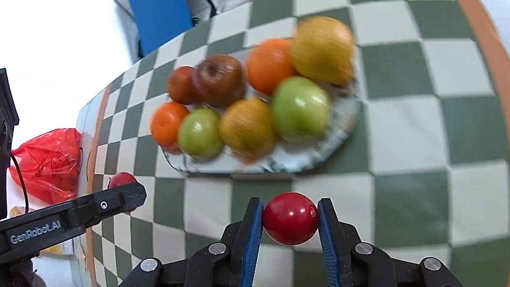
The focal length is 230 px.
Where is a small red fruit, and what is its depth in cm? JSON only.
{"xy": [290, 218], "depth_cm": 10.6}
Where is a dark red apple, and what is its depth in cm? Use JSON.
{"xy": [182, 90], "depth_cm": 26.5}
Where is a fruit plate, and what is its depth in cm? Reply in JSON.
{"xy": [287, 159], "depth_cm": 22.6}
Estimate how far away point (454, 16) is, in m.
0.204
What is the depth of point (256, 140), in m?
0.212
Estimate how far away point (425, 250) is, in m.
0.172
